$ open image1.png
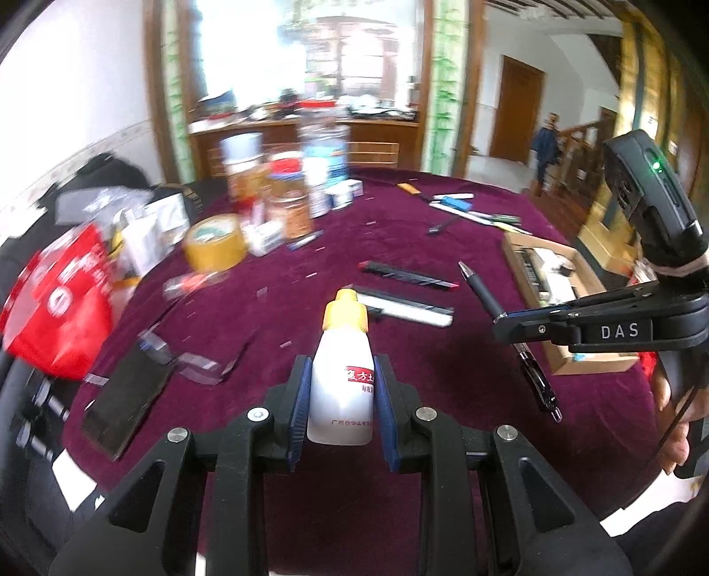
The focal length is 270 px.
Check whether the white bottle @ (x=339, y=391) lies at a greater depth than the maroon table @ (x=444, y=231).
No.
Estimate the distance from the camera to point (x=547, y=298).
Looking through the camera, point (x=547, y=298) is about 14.1 inches away.
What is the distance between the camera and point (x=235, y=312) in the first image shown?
The camera is separated from point (x=235, y=312) in the first image shown by 13.7 inches.
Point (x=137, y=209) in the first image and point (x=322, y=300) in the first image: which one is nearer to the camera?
Measured from the camera, the closer of point (x=137, y=209) in the first image and point (x=322, y=300) in the first image is point (x=322, y=300) in the first image.
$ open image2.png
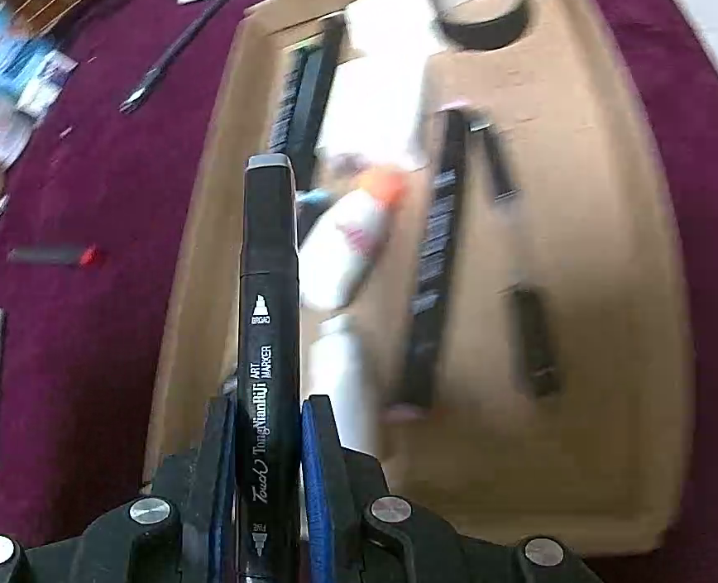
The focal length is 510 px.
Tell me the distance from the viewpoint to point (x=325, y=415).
From where the picture was taken, point (x=325, y=415) is about 4.4 inches away.
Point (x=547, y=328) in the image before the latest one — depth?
Point (x=547, y=328) in the image before the latest one is at a depth of 4.9 inches.
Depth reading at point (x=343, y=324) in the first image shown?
Point (x=343, y=324) in the first image shown is at a depth of 4.7 inches.
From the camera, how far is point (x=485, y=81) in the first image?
From the lens, point (x=485, y=81) in the first image is about 122.1 inches away.
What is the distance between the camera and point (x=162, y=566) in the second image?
The estimated depth of point (x=162, y=566) in the second image from the camera is 2.7 inches.
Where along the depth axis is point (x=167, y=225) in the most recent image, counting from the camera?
From the look of it, point (x=167, y=225) in the most recent image is 12.3 inches from the camera.
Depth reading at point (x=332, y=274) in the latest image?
The distance from the camera to point (x=332, y=274) in the latest image is 8.7 inches.
